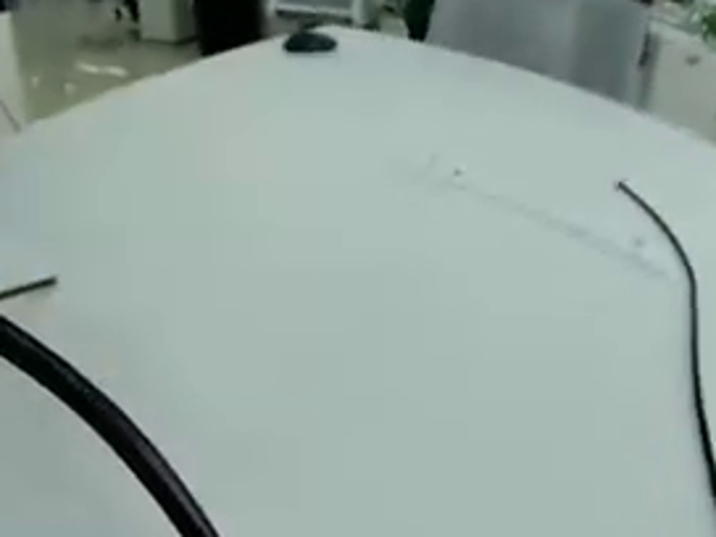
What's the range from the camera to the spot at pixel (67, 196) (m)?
roughly 0.48 m
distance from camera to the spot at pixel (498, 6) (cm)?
roughly 105 cm
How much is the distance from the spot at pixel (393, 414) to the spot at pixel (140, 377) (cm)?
roughly 15 cm
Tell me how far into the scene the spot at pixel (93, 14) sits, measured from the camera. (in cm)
roughly 394 cm
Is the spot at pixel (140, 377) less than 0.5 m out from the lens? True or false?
true
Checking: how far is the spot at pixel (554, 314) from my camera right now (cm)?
roughly 40 cm
